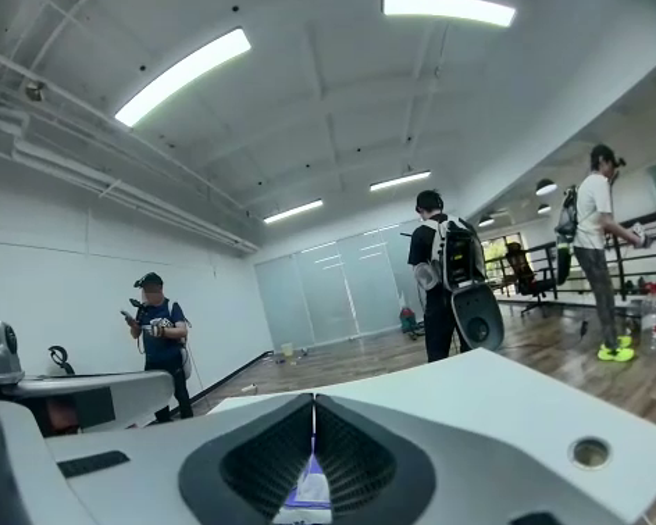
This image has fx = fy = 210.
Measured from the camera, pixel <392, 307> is 4.53 m away.
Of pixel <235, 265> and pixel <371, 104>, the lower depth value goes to pixel <371, 104>.
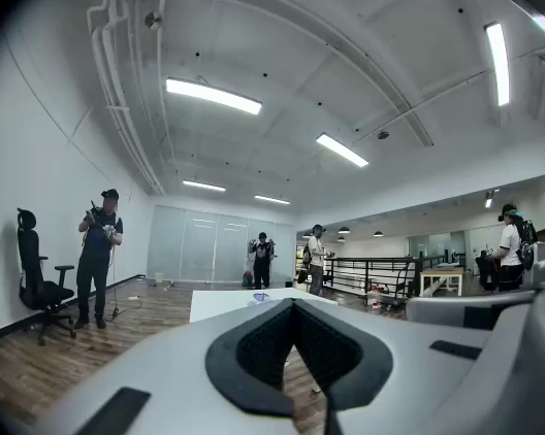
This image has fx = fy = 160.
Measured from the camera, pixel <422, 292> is 1.95 m away.
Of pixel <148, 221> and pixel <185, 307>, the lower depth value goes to pixel <185, 307>.
